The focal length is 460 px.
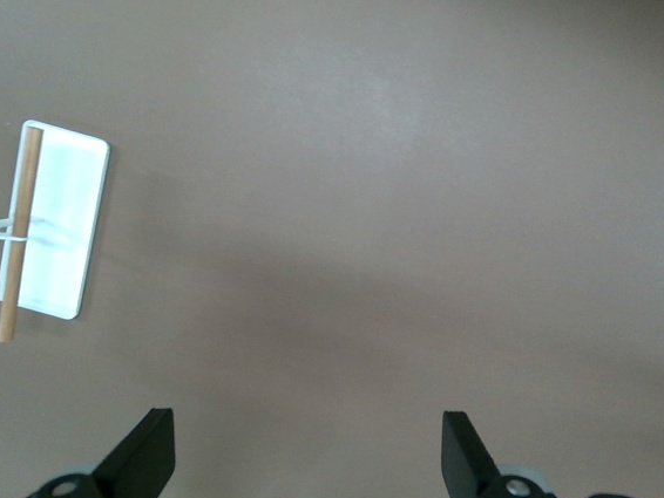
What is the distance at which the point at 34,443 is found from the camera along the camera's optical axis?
0.638 metres

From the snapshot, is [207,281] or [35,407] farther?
[35,407]

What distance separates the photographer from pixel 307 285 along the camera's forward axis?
583 mm

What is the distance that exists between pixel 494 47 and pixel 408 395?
447 mm

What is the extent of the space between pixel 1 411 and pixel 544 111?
81.7cm

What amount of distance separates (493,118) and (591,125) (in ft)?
0.388

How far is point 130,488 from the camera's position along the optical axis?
0.121m

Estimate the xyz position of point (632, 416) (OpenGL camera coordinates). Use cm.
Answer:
(40.1, -22.4, -59.4)

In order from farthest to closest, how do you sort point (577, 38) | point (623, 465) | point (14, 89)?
1. point (623, 465)
2. point (14, 89)
3. point (577, 38)

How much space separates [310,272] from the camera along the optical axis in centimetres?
58.0

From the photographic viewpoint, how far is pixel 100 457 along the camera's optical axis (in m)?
0.637

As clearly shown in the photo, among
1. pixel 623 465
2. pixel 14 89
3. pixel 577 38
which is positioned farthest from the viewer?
pixel 623 465

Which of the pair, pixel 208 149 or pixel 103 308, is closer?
pixel 208 149

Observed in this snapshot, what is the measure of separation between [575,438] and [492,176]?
37.3 centimetres

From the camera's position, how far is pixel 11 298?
1.650 feet

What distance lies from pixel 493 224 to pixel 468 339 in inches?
5.97

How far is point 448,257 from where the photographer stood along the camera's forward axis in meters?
0.569

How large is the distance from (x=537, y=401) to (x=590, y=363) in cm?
8.4

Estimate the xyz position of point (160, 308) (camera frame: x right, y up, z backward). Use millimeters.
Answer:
(-225, -78, -597)

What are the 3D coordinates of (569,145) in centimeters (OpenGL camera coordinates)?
(28.6, 12.4, -54.0)

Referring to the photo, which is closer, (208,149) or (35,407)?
(208,149)

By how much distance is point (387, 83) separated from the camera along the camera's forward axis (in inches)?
21.17

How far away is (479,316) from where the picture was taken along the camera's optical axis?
0.580 meters
